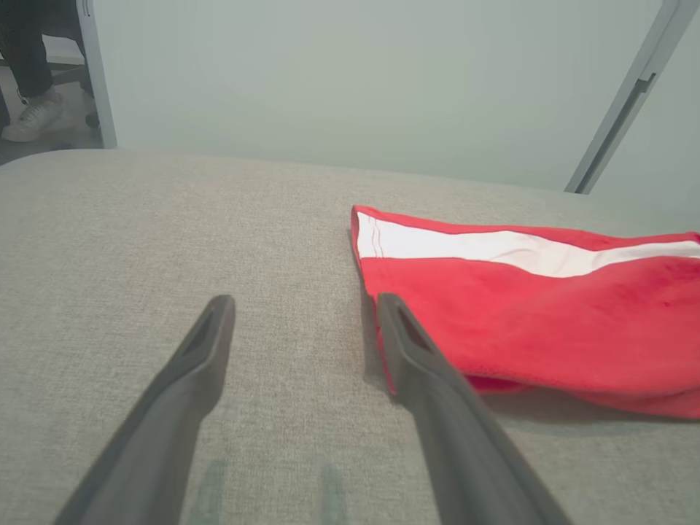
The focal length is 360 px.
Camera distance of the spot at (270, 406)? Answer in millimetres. About 170 mm.
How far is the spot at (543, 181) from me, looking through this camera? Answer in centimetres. It's 77.3 cm away.
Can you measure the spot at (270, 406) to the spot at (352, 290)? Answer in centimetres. About 9.3 cm apart.
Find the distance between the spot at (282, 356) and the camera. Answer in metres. The spot at (282, 356) sits about 0.191 m away.
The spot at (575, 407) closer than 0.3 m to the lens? yes
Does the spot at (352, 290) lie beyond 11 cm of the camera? yes
